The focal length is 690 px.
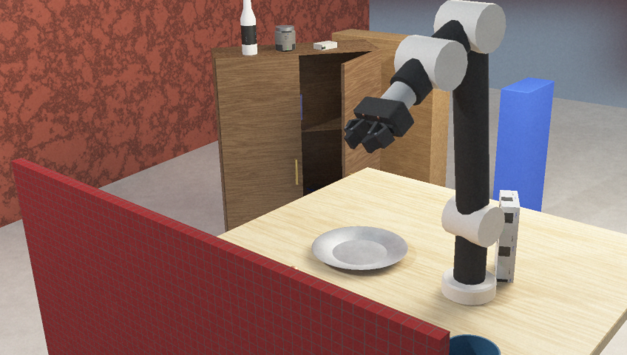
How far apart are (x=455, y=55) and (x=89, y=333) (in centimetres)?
79.3

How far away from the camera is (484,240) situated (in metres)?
1.28

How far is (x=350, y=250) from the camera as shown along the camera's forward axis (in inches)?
61.04

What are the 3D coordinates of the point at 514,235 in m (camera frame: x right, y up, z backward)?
(0.401, -0.116, -1.368)

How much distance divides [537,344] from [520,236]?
438mm

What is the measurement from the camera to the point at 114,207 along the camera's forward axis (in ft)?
3.38

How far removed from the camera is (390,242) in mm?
1569

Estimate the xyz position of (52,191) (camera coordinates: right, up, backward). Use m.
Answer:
(-0.437, -0.024, -1.151)

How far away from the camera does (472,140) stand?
1.22m

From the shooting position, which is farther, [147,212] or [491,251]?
[491,251]

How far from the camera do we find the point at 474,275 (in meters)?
1.33

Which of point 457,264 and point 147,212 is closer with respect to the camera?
point 147,212

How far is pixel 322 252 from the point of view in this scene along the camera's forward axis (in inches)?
60.11

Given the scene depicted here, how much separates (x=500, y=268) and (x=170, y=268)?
2.374ft

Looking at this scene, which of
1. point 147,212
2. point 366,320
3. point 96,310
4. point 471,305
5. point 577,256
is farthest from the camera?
point 577,256

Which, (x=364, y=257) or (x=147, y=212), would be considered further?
(x=364, y=257)

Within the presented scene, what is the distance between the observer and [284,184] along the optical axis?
9.526ft

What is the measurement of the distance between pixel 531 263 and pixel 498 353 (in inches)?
18.74

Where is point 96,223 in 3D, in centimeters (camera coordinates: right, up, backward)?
(-34.2, -7.3, -108.2)

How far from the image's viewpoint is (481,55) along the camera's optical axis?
115.3cm

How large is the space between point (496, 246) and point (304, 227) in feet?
1.54

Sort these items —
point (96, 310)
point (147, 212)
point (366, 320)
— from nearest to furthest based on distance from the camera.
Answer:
point (366, 320)
point (147, 212)
point (96, 310)

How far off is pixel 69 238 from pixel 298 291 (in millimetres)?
534
